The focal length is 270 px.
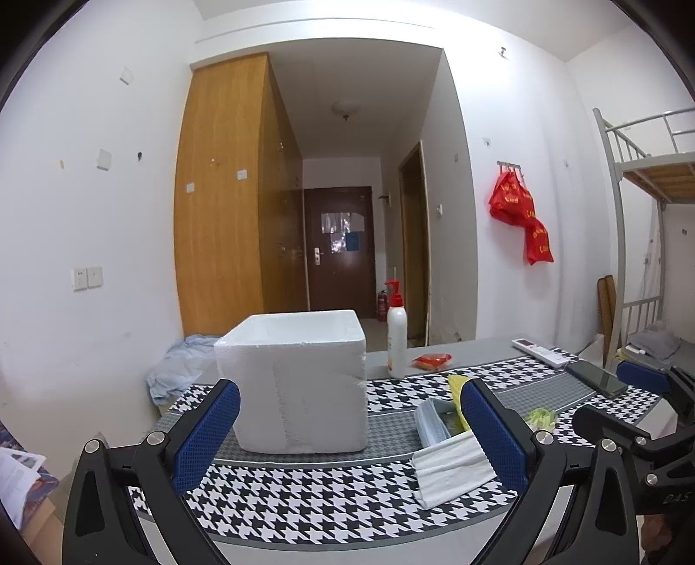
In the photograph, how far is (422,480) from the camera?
0.237 meters

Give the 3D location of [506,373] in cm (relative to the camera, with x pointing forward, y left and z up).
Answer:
(49.0, -33.7, -15.3)

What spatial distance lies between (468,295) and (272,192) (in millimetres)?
1536

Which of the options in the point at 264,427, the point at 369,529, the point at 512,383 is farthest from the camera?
the point at 512,383

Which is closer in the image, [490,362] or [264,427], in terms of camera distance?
[264,427]

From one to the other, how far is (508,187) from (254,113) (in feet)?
5.375

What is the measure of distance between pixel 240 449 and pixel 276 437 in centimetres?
7.1

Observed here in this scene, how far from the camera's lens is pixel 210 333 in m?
1.528

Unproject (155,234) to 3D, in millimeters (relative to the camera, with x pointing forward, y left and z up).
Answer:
(1194, 1103, 384)

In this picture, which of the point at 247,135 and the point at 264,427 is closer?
the point at 264,427

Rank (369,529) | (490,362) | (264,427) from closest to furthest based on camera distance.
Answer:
(369,529) → (264,427) → (490,362)

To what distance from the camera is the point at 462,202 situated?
5.055ft

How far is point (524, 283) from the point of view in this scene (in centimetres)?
147.9

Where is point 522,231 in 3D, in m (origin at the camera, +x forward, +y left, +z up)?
(1.422, -1.117, 0.458)

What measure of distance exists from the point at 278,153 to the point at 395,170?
1.654 m

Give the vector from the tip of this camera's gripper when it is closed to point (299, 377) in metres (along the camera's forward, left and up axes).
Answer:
(0.162, 0.056, -0.050)

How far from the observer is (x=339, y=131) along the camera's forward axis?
283.9 centimetres

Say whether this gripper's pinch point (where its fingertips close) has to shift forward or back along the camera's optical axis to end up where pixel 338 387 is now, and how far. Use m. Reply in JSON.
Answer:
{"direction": "forward", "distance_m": 0.168}

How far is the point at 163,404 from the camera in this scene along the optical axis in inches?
39.78

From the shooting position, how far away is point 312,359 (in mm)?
290

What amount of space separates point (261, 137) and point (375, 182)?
2.770m

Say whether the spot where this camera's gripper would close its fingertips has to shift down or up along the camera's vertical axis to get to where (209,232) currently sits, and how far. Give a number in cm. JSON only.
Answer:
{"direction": "up", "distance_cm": 45.5}

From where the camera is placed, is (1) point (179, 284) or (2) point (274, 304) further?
(2) point (274, 304)

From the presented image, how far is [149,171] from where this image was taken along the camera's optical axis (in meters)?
1.048

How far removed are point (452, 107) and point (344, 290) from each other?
3.055 meters

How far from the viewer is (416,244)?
2.902m

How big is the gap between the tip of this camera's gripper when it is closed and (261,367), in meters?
0.190
